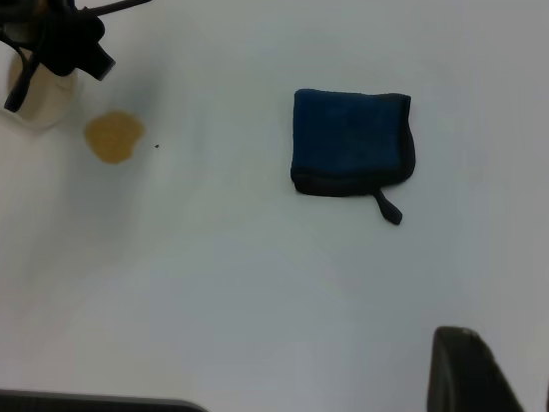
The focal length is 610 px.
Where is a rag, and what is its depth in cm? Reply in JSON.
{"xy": [352, 144], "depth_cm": 56.8}
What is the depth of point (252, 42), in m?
0.674
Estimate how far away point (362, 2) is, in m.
0.697
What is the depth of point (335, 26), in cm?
67.9
